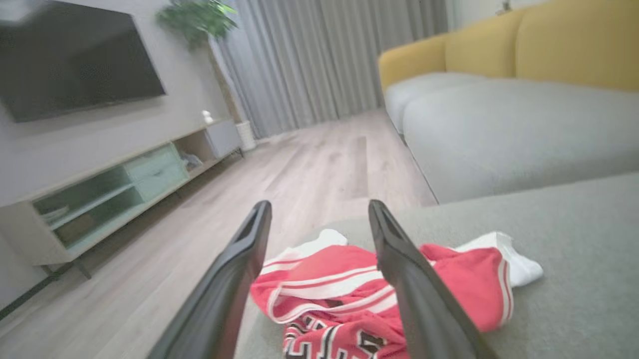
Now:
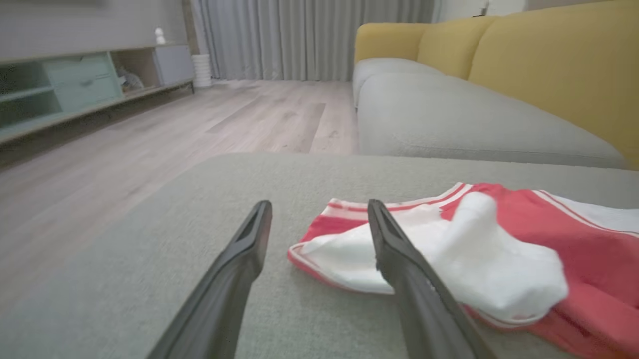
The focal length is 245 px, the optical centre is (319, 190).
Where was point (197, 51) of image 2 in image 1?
[239, 119]
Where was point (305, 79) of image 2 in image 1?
[337, 116]
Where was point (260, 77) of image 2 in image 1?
[296, 126]
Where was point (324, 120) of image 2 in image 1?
[370, 153]
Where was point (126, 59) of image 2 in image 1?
[184, 143]
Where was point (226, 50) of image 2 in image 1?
[262, 112]
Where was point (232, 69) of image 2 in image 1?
[270, 126]
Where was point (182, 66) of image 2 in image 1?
[230, 136]
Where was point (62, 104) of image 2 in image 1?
[142, 196]
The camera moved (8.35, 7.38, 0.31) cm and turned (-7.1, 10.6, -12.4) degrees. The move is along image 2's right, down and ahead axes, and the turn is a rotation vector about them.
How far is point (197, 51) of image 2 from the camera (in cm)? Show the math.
Same point in image 1: (239, 119)
Lens distortion: small
Corrected for the turn = (239, 119) rotated by (7.1, -10.6, 12.4) degrees = (203, 54)
Parallax in x = 203 − 197 = 6 px, too small to triangulate
Depth ≈ 278.1 cm
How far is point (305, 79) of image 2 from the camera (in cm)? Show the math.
Same point in image 1: (337, 116)
Lens distortion: small
Corrected for the turn = (337, 116) rotated by (7.1, -10.6, 12.4) degrees = (311, 83)
Parallax in x = 311 − 305 = 6 px, too small to triangulate
Depth ≈ 342.2 cm
